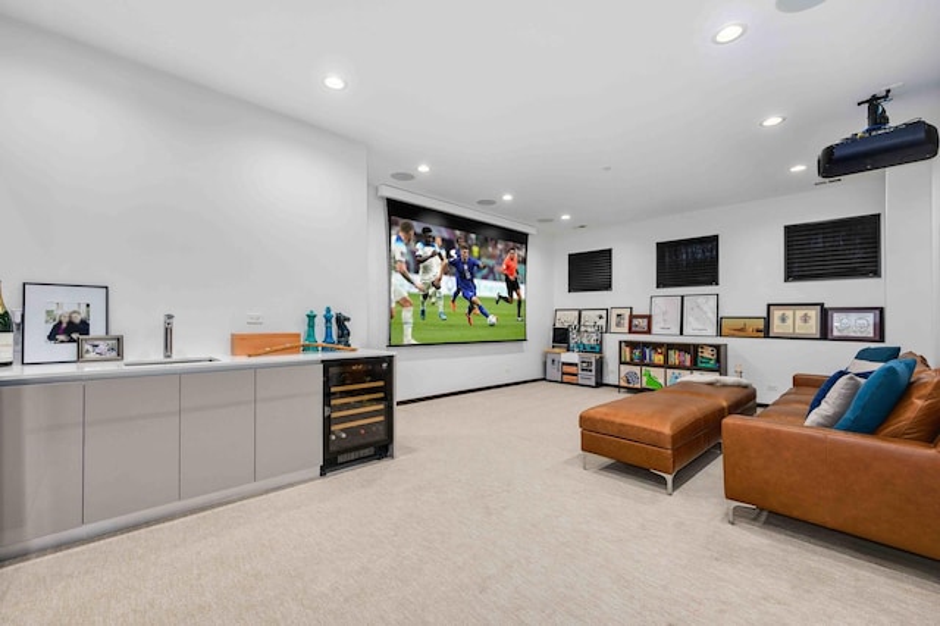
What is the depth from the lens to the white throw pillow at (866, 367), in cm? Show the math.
Edges: (847, 370), (885, 363)
Physical size across the view ~ 33.6 cm
Size in pixels = sqrt((885 - 847)**2 + (370 - 363)**2) = 39 px
Focal length ~ 410 px
Depth = focal length * physical size / size in pixels = 410 * 33.6 / 39 = 353.2 cm
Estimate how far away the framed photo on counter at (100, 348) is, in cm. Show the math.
Edges: (77, 349), (123, 347)
Physical size across the view ~ 29.8 cm
Size in pixels = sqrt((123 - 77)**2 + (349 - 347)**2) = 46 px
Depth = focal length * physical size / size in pixels = 410 * 29.8 / 46 = 265.6 cm
